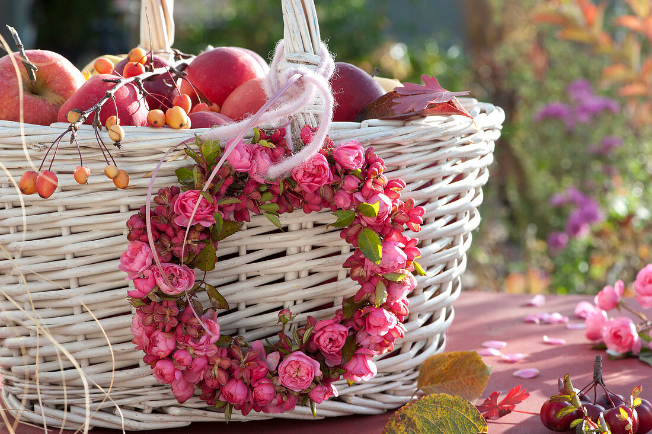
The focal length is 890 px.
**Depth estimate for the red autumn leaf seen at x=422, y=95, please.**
about 0.747 m

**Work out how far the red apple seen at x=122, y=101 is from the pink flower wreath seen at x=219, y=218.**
about 0.148 m

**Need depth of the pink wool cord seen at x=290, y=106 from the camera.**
about 0.691 m

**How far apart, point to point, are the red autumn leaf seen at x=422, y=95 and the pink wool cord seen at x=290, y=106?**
about 0.123 m

